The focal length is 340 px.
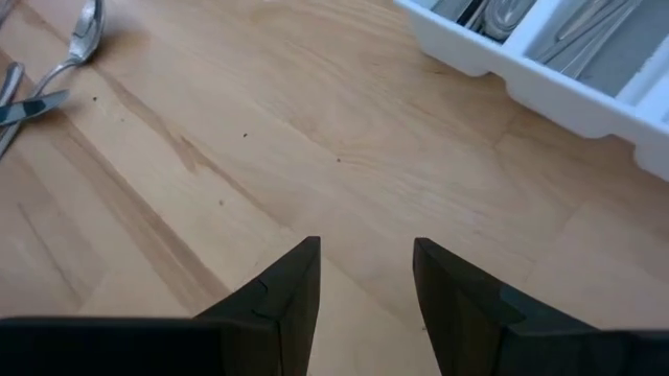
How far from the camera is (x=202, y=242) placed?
0.197 metres

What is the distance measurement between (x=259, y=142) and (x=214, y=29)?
10.5cm

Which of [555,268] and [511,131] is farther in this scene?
[511,131]

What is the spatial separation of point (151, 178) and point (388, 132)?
15.7 centimetres

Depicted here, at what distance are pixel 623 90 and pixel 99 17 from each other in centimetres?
34.4

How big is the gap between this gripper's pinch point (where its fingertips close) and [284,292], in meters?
0.047

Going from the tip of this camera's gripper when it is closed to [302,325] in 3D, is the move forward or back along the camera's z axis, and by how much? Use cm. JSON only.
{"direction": "back", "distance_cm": 3.5}

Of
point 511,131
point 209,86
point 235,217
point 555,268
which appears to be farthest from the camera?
point 209,86

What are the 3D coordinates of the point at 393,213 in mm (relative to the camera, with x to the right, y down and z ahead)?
(29, 12, 170)

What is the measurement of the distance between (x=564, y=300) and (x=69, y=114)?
348 mm

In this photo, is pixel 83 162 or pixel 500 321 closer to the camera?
pixel 500 321

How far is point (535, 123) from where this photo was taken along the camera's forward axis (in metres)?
0.163

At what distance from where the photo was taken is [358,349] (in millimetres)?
157

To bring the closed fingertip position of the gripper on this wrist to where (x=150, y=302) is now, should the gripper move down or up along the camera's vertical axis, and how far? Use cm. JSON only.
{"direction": "down", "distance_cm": 4.7}

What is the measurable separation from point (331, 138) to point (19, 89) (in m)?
0.298

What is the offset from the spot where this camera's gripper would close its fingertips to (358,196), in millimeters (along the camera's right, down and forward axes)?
(1, -15, 69)

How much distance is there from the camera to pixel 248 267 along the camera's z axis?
0.185 m

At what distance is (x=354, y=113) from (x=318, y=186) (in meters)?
0.047

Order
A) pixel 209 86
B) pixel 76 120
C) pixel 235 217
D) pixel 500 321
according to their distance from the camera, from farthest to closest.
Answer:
pixel 76 120
pixel 209 86
pixel 235 217
pixel 500 321

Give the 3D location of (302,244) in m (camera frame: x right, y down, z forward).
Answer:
(-0.010, 0.016, 0.097)

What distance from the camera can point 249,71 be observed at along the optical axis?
0.224 metres

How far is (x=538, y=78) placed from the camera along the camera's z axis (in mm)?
123

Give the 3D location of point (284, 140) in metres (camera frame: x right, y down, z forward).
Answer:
(-0.031, -0.029, 0.201)

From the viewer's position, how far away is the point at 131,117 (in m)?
0.244

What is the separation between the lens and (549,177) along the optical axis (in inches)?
6.08

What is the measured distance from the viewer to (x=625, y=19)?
15.3 cm

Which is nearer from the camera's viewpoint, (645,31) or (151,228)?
(645,31)
